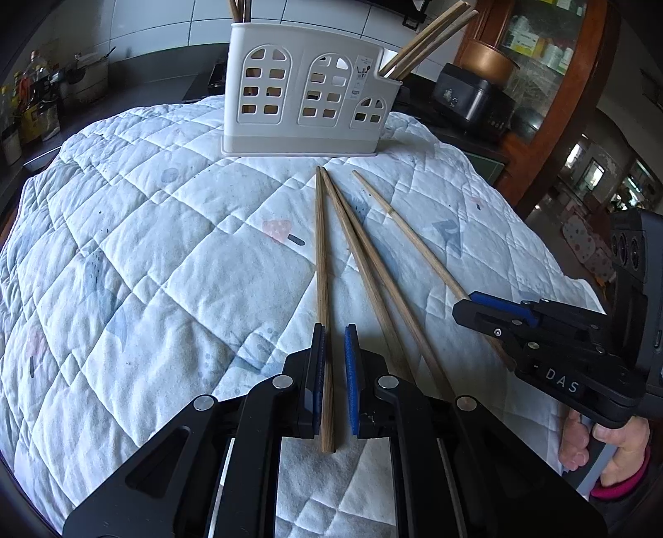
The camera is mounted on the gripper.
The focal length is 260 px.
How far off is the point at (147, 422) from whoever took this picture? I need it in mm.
82 mm
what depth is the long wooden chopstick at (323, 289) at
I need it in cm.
15.7 cm
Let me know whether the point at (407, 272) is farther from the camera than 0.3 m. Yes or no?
No
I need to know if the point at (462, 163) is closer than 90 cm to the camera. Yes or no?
Yes
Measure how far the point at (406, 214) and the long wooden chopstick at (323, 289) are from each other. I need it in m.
0.130 m
